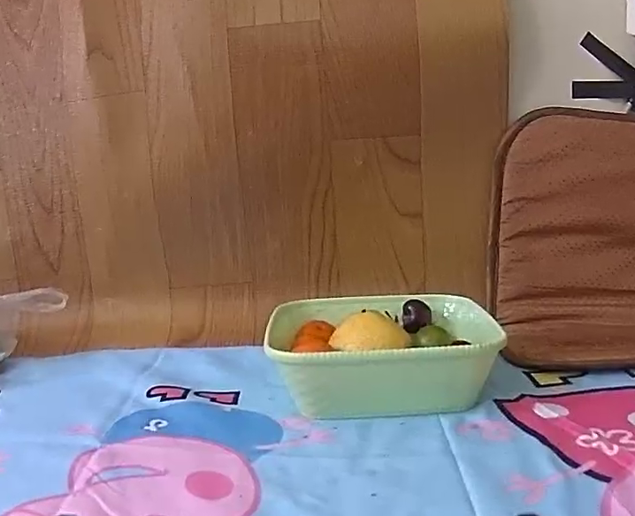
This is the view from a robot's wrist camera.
> Which is the more faraway one, the spot at (248,174) or the pale green basket @ (385,372)?
The spot at (248,174) is more distant.
> Locate a wood-pattern board and estimate the distance from the camera (centimetres).
(165,70), 62 cm
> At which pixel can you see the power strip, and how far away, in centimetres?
I'd need a view that shows the power strip, and this one doesn't.
> 40 cm: is the spot at (373,132) farther than that from the camera? Write 1 for yes and 0 for no.
1
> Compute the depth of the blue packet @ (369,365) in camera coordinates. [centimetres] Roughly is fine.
I don't see any blue packet in this image.
